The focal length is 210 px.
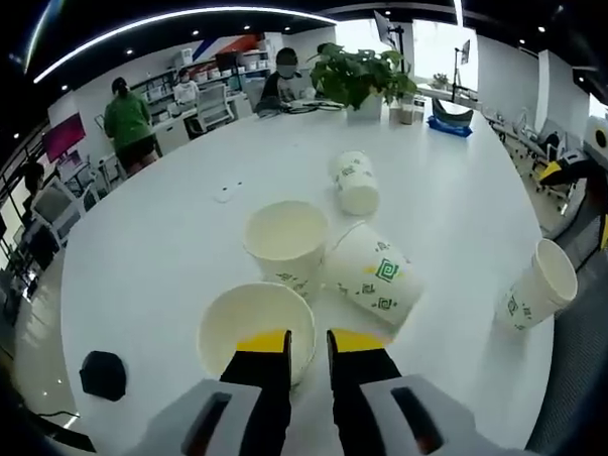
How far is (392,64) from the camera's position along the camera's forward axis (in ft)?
1.75

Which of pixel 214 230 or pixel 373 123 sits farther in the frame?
pixel 373 123

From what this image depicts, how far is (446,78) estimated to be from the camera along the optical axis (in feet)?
8.40

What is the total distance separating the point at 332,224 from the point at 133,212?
1.583 ft

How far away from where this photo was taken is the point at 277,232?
0.562 feet

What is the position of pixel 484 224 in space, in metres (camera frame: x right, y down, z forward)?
(0.291, -0.007, 0.253)

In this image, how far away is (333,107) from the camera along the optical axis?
892 mm

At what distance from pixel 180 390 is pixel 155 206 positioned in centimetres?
40.5

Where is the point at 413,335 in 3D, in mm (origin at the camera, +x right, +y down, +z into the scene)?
(104, 102, 164)

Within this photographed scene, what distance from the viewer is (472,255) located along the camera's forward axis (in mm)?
217

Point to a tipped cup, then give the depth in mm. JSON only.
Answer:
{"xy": [373, 274], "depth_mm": 157}

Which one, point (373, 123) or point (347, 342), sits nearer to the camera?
point (347, 342)

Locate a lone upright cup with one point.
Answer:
(539, 286)

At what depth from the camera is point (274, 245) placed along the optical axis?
161 millimetres

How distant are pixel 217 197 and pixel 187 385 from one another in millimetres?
327

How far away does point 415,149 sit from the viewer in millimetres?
469

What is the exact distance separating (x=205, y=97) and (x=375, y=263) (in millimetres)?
2931

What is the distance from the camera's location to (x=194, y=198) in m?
0.40

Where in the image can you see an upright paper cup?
[255, 322]

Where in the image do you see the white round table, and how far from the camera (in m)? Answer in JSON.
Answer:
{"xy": [160, 240], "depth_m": 0.309}

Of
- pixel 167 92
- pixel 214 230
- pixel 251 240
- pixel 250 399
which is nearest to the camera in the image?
pixel 250 399
